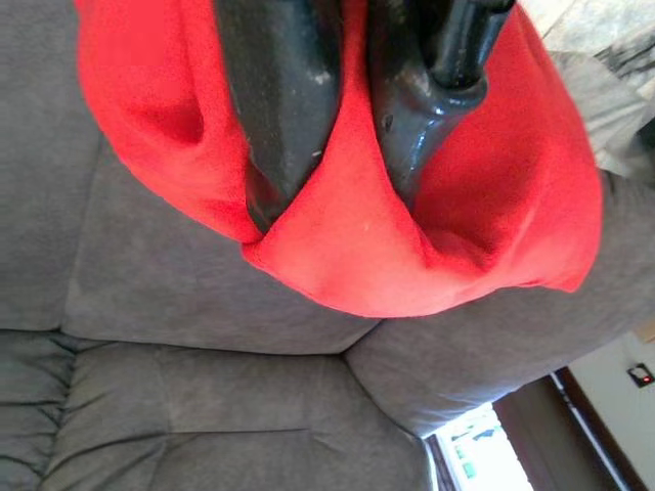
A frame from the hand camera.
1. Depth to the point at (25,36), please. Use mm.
296 mm.
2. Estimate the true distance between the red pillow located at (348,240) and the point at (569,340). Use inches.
24.7 in.
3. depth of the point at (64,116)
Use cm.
34.0 cm.
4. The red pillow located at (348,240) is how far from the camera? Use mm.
68 mm.
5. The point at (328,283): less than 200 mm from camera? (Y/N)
Y.
